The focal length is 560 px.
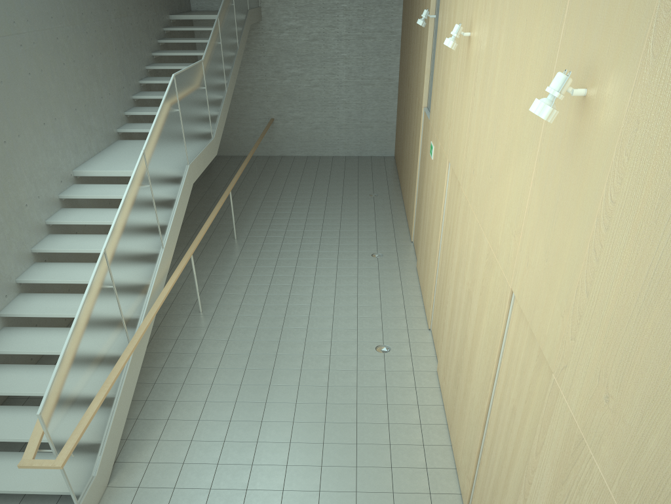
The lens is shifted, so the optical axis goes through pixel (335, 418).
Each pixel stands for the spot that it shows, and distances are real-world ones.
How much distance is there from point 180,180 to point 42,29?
7.41 feet

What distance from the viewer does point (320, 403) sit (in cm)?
591

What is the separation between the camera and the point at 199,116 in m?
7.74

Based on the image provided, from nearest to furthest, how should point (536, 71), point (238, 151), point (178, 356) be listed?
point (536, 71) → point (178, 356) → point (238, 151)

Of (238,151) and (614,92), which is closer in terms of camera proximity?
(614,92)

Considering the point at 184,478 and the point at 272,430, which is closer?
the point at 184,478

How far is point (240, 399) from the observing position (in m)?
5.97

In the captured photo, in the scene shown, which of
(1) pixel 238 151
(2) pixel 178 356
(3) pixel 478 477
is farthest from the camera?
(1) pixel 238 151

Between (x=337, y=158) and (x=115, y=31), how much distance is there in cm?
644

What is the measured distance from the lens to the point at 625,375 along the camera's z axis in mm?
1967

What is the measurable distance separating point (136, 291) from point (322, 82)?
33.6ft

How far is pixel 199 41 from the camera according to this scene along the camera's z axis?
10344mm

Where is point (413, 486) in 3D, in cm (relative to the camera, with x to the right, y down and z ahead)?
(70, 60, 494)

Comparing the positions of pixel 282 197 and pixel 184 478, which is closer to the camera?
pixel 184 478

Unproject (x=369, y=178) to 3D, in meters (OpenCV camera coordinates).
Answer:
(0.78, -5.44, 12.59)

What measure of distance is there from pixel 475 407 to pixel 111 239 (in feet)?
11.6

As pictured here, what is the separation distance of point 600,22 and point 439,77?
16.4ft

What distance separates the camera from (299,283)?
325 inches

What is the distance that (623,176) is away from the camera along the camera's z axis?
6.58 feet

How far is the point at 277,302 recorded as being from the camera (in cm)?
776

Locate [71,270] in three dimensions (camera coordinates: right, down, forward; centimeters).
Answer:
(-300, -169, 633)

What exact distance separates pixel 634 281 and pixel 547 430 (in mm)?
981

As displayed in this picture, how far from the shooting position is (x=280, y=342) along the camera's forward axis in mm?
6906
